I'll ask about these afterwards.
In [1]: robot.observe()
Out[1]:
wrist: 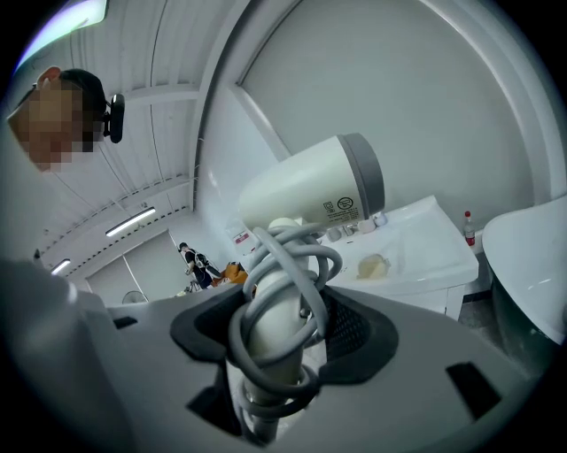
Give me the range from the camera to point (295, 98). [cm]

around 83.3 centimetres

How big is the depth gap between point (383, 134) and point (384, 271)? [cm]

around 9.4 centimetres

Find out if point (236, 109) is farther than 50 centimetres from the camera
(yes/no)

yes

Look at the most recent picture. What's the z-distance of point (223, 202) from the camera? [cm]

around 213.3 centimetres

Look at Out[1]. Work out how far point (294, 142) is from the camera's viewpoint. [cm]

around 103.3 centimetres

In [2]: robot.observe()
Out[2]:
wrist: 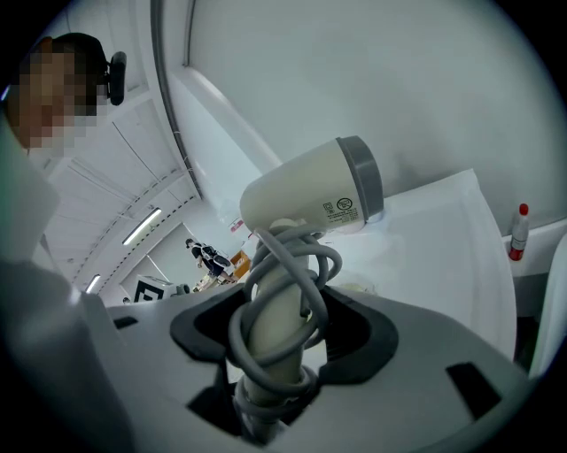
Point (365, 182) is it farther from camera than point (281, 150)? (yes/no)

no

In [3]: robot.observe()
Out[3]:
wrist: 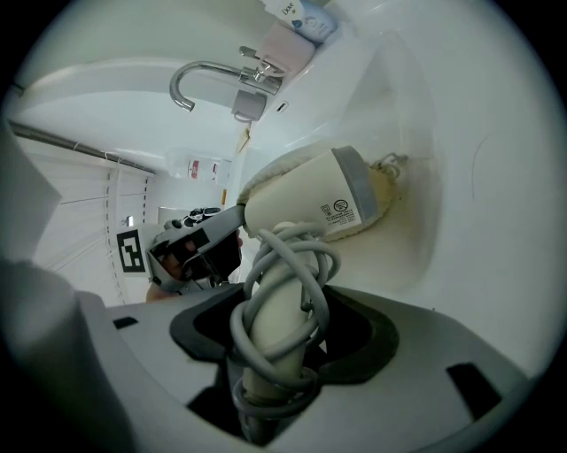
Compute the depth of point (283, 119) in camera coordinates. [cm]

around 33.2 centimetres

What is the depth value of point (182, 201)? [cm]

around 343.6 centimetres

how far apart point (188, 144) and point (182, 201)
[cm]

around 328.3 centimetres

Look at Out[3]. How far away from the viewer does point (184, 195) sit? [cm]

around 339.0 centimetres

